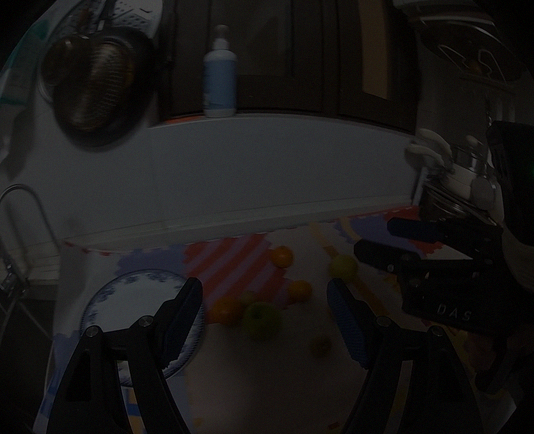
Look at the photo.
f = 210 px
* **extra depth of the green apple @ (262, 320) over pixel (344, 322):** 0.141 metres.
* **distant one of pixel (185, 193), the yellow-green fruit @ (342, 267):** Pixel (185, 193).
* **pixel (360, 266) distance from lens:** 0.362 metres.
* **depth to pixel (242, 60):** 0.327 metres.
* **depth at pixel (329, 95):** 0.398 metres.
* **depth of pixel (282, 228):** 0.450 metres.
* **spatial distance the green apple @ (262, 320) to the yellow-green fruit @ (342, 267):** 0.158 metres.
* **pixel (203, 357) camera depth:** 0.213 metres.
